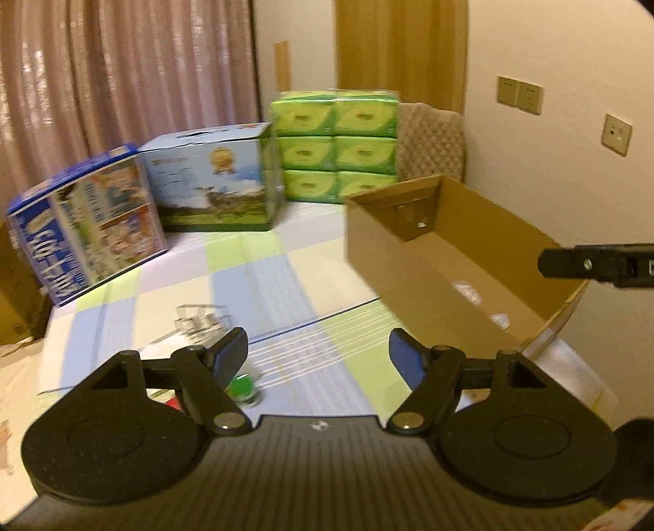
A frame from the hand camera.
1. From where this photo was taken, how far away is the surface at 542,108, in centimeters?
61.8
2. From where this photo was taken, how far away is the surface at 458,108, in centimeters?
87.9
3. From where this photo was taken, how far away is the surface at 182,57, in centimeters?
106.4
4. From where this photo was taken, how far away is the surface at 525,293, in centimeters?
41.7
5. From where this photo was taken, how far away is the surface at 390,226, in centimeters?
53.0
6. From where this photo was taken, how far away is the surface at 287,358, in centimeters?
38.4
